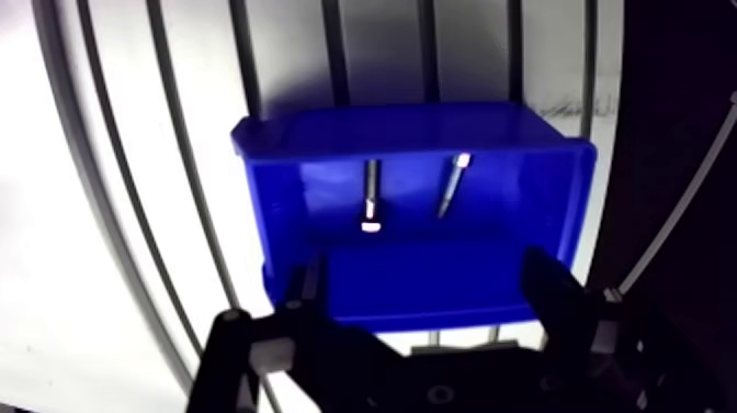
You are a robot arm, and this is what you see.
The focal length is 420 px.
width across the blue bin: 119 mm.
